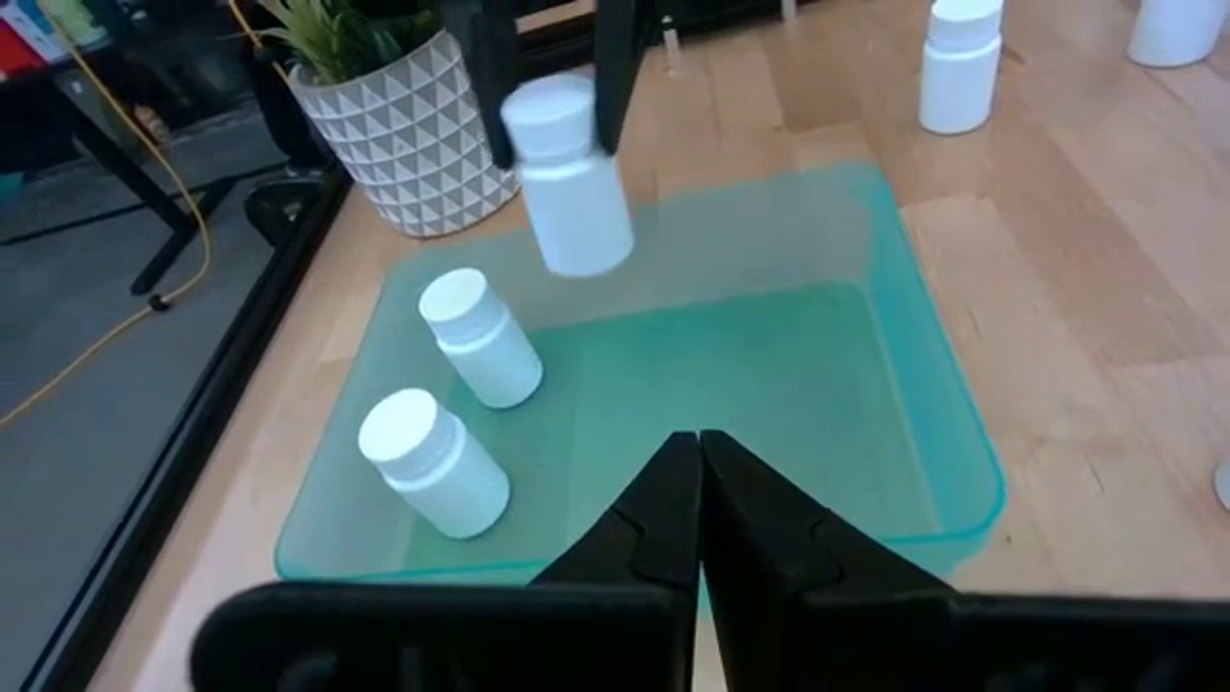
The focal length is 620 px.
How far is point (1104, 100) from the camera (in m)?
0.365
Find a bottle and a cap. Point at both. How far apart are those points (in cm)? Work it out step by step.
Bottle: pixel (565, 166), depth ~ 22.5 cm
Cap: pixel (548, 106), depth ~ 21.8 cm
Gap in the image plane ~ 2.0 cm
Depth gap = 22.5 - 21.8 = 0.7 cm
Total distance = sqrt(gap in the image plane**2 + depth gap**2) = sqrt(2.0**2 + 0.7**2) = 2.1 cm
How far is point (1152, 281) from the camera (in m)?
0.280
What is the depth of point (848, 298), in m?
0.320
